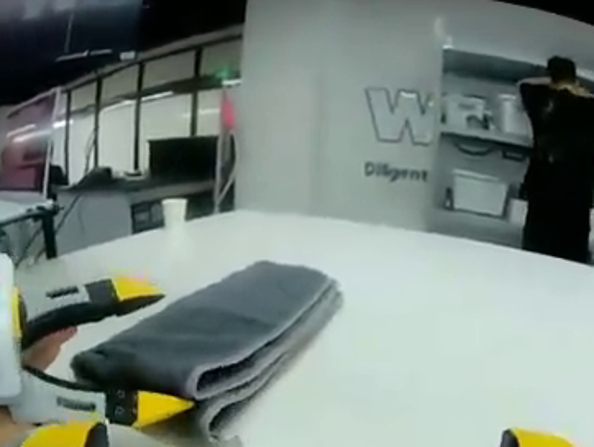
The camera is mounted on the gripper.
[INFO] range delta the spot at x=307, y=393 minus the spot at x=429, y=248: -24 inches
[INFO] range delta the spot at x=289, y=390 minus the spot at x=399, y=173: -94 inches
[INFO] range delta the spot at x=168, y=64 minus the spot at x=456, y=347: 137 inches
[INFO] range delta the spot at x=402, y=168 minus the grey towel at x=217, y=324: 91 inches
